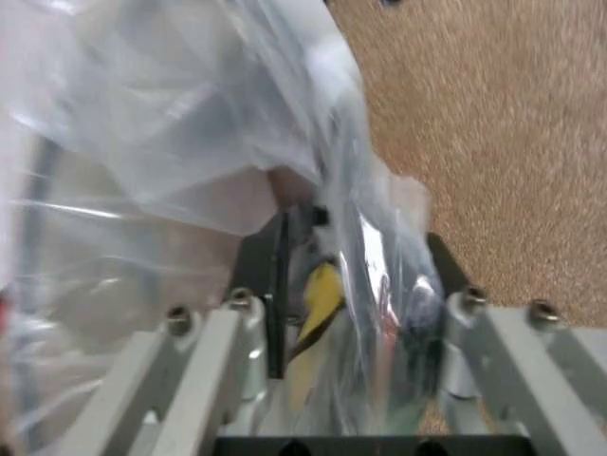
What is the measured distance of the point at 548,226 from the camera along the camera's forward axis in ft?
0.876

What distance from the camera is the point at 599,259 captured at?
24.9cm

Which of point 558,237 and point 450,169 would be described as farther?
point 450,169

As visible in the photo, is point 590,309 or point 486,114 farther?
point 486,114

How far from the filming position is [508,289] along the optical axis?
27.5cm

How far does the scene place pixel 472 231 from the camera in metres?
0.297

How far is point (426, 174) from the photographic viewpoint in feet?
1.074

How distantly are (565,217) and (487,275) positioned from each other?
0.071 meters

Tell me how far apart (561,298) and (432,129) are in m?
0.164

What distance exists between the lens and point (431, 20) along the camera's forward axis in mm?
338

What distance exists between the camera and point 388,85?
353 mm

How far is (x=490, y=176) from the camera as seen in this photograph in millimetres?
297

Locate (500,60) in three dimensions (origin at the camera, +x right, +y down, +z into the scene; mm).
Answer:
(200, -126, 305)

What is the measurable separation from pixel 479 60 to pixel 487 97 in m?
0.032

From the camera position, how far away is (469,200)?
0.303 meters

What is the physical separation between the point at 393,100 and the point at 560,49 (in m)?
0.151

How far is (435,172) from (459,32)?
11.5 centimetres

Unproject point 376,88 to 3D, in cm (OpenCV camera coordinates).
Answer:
(8.8, -12.2, 35.9)

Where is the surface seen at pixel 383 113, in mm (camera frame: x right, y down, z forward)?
(95, -99, 353)

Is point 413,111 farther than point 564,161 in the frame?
Yes

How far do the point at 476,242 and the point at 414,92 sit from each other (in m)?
0.138
